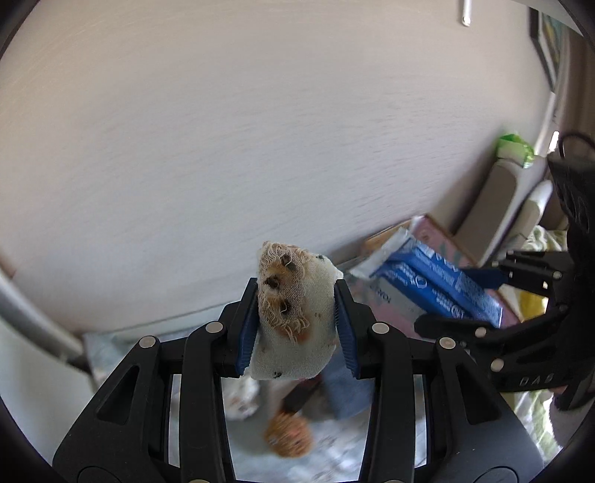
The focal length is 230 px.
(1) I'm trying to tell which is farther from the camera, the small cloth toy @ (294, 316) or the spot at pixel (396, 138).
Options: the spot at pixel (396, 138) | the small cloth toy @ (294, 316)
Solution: the spot at pixel (396, 138)
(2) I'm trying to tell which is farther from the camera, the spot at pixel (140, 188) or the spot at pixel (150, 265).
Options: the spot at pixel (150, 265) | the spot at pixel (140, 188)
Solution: the spot at pixel (150, 265)
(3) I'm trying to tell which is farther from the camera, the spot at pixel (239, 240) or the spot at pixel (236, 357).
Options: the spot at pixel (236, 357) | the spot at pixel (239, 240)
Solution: the spot at pixel (239, 240)
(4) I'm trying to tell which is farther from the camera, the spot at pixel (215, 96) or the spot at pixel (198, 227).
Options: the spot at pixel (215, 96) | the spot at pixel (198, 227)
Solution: the spot at pixel (198, 227)
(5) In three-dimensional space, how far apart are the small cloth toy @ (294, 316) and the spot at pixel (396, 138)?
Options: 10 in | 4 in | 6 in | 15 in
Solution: 10 in
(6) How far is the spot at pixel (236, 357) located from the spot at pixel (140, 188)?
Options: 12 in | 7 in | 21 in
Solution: 7 in
